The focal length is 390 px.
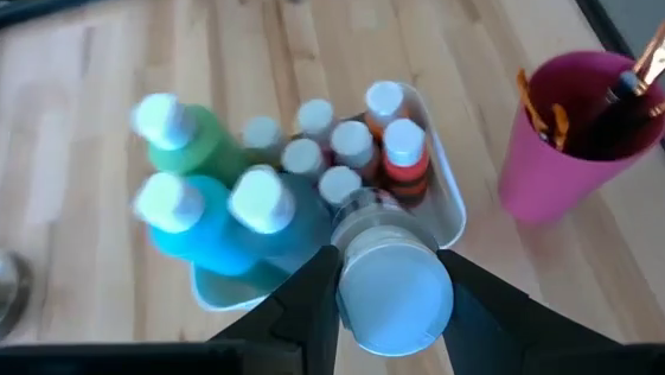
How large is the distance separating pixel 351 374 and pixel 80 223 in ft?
1.053

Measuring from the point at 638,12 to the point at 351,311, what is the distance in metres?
0.467

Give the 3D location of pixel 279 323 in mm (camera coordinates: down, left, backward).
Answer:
(23, 9, -65)

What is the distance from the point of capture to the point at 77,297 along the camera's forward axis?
0.379 meters

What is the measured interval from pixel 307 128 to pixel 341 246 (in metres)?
0.178

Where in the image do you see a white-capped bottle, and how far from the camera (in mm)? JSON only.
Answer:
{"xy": [394, 294], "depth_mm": 83}

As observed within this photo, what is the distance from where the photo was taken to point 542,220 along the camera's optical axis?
304mm

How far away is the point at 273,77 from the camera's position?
1.427 feet

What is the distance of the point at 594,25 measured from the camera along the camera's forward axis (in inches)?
14.71

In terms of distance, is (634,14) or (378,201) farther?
(634,14)

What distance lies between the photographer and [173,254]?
220 millimetres

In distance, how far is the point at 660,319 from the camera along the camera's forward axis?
0.266m

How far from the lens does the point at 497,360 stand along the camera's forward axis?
0.066 m

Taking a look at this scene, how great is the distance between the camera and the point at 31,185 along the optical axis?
17.62 inches

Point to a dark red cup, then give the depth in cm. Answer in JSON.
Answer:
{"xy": [548, 176], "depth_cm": 22.9}

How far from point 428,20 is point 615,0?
19.2cm

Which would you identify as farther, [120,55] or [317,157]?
[120,55]

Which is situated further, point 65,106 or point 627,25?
point 65,106

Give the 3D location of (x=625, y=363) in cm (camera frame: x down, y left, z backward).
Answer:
(1.9, -3.1, -3.8)
